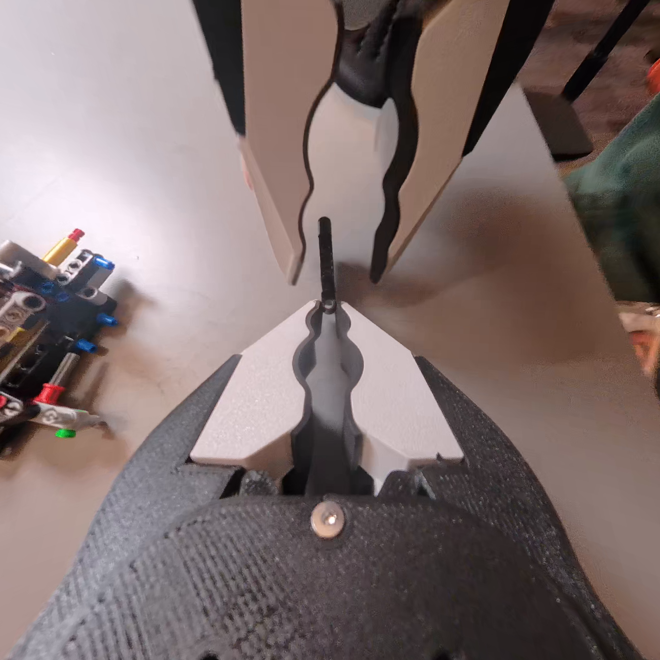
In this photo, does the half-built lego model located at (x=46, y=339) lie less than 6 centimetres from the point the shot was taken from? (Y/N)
N.
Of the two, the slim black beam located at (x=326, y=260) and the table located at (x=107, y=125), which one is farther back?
table
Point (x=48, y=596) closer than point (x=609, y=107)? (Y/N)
Y.
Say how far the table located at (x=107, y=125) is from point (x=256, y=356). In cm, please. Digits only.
23.4
